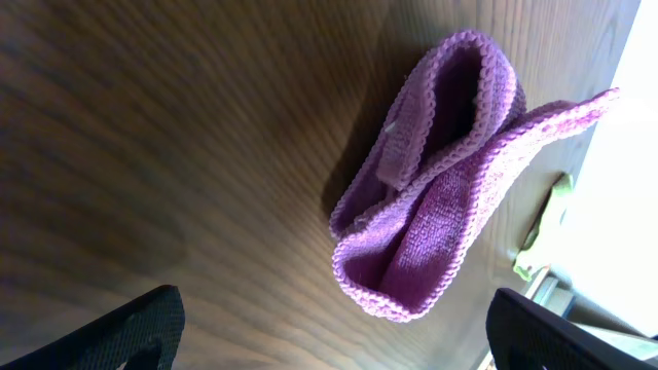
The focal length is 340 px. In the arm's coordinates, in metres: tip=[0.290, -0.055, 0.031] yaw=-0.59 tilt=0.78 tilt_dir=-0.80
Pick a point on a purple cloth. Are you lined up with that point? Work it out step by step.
Purple cloth: pixel (460, 140)
Spot straight below the gripper: (245, 228)
Error right in the image ≈ 0.049 m
Error up in the image ≈ 0.036 m
Image right, in the arm's axes = (cos(yaw), sin(yaw)) = (cos(-0.59), sin(-0.59)) = (0.831, -0.556)
Image up, in the arm's axes = (-sin(yaw), cos(yaw)) = (0.556, 0.831)
Move = error right · image right + error up · image up = 0.049 · (0.831, -0.556) + 0.036 · (0.556, 0.831) = (0.061, 0.003) m
Goal = tip + move = (0.290, -0.055) + (0.061, 0.003) = (0.351, -0.052) m
Distance to move = √(0.061² + 0.003²) = 0.061 m
Lined up (within 0.02 m)? 0.061 ≥ 0.02, so no
